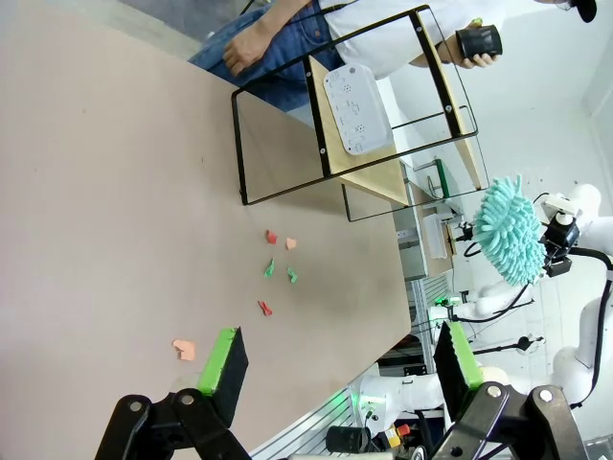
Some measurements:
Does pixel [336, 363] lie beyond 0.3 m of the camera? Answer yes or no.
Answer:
Yes.
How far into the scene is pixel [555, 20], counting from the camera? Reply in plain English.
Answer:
Looking through the camera, pixel [555, 20] is about 1.552 m away.
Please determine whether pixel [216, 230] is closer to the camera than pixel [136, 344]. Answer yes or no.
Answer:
No.
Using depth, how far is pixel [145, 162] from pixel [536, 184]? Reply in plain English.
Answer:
The straight-line distance between pixel [145, 162] and pixel [536, 184] is 3.576 m.
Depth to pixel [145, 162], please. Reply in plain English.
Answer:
Looking through the camera, pixel [145, 162] is about 0.394 m away.
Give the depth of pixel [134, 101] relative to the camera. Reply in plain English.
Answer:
In camera coordinates, pixel [134, 101] has a depth of 0.391 m.
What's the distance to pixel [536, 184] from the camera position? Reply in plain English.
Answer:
Looking through the camera, pixel [536, 184] is about 2.914 m away.
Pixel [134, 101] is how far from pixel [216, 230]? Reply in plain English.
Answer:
The distance of pixel [216, 230] from pixel [134, 101] is about 0.214 m.
